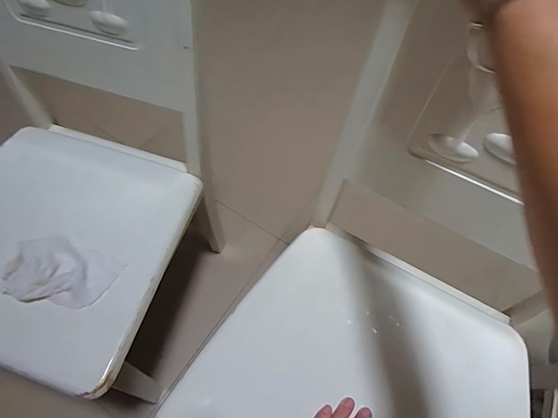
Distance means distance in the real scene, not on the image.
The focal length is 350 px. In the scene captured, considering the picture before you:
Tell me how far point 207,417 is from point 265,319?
0.467ft

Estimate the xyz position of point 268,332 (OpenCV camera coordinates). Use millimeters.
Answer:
(-16, 176, 505)

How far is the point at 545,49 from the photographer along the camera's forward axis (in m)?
0.214

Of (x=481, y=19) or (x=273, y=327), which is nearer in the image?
(x=481, y=19)

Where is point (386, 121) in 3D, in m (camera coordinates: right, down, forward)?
(0.131, -0.107, 0.439)

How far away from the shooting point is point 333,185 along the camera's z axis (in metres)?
0.559

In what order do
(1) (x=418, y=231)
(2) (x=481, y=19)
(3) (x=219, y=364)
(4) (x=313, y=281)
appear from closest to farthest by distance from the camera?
1. (2) (x=481, y=19)
2. (3) (x=219, y=364)
3. (4) (x=313, y=281)
4. (1) (x=418, y=231)

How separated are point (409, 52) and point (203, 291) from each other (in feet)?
2.844

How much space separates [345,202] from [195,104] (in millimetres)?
305

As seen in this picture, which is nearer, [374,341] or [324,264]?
[374,341]

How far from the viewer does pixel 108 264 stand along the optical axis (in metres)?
0.548

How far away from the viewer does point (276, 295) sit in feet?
1.715

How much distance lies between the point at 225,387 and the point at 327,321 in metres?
0.168

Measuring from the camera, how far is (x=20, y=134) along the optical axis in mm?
701

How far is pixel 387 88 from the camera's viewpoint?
0.412 m

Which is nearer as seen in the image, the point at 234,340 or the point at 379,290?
the point at 234,340

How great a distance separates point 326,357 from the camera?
49.7 cm

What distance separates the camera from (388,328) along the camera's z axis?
0.510 meters

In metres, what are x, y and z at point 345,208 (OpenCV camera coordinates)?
(0.120, -0.001, 0.646)

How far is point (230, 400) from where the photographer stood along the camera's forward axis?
1.514 feet

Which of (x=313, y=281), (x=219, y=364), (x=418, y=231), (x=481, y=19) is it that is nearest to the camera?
(x=481, y=19)

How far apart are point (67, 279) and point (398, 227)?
0.546 m

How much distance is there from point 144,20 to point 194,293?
74.0 centimetres
